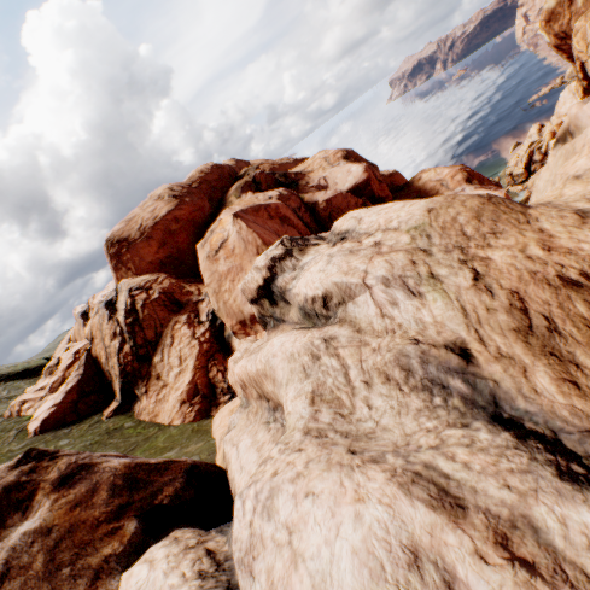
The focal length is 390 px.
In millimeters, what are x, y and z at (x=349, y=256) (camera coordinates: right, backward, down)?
(530, -3749, -360)

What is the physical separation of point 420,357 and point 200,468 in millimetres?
2809

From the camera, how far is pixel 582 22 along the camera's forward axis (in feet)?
108

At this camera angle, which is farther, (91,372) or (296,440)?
(91,372)

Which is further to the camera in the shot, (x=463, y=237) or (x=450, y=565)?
(x=463, y=237)

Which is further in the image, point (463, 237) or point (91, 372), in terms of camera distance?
point (91, 372)

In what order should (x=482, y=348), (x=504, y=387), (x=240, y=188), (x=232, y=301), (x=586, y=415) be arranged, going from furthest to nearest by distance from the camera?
(x=240, y=188)
(x=232, y=301)
(x=482, y=348)
(x=504, y=387)
(x=586, y=415)

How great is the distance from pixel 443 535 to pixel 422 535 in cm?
9

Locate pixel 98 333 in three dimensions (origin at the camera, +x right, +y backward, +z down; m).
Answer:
(-19.94, -39.79, 4.07)

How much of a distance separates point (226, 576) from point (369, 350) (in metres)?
2.00

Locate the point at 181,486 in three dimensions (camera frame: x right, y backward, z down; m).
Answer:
(-1.16, -3.87, 1.98)

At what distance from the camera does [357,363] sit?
3032 millimetres

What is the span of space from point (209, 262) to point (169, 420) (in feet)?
45.8

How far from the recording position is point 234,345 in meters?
34.4

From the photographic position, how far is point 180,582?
2.79 meters

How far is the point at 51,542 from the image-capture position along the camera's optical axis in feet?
11.7

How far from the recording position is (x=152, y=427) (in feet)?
108

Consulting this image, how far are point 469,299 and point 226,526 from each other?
2.98 meters

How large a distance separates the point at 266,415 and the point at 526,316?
116 inches

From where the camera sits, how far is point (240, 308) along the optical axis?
1233 inches

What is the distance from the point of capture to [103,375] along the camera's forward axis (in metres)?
40.4

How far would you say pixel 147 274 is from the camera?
3997cm

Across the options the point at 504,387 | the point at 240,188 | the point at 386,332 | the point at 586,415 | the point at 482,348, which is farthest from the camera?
the point at 240,188
